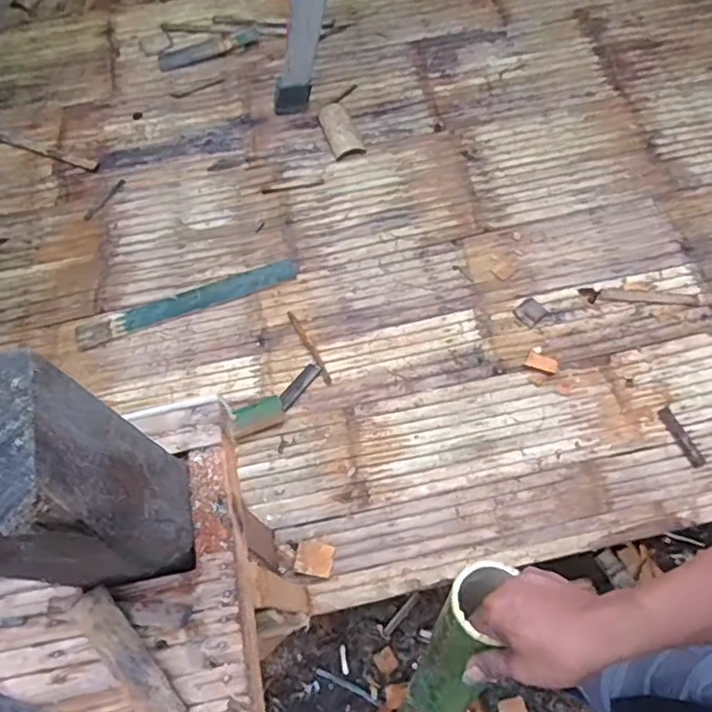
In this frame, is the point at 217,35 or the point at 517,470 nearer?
the point at 517,470

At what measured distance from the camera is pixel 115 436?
43.4 centimetres

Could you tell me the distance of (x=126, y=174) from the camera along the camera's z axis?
4.627 feet

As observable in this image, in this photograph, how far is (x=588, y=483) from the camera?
1015 mm

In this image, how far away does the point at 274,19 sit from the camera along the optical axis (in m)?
1.649

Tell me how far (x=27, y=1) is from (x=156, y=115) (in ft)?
2.174

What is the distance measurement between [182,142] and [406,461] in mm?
947

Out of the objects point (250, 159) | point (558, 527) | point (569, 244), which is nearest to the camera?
point (558, 527)

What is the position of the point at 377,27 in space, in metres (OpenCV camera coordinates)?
(0.058, -0.878, 1.622)

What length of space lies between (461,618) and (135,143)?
136.7 cm

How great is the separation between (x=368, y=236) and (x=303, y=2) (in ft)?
1.734

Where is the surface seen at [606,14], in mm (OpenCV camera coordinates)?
(652, -888, 1577)

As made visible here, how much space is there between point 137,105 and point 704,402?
1.436 m

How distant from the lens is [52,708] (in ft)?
1.650

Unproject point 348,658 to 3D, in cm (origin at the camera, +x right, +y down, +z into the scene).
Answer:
(-1.4, 60.2, 120.9)

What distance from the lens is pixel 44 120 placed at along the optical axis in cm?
151.8

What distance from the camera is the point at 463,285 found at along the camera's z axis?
3.961 feet

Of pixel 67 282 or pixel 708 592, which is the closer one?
pixel 708 592

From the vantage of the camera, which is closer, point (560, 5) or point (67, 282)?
point (67, 282)

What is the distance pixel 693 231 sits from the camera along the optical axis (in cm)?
124.5

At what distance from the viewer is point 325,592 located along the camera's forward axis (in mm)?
958

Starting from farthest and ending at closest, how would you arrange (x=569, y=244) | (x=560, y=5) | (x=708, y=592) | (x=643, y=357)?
(x=560, y=5), (x=569, y=244), (x=643, y=357), (x=708, y=592)

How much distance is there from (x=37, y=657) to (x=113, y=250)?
0.959m
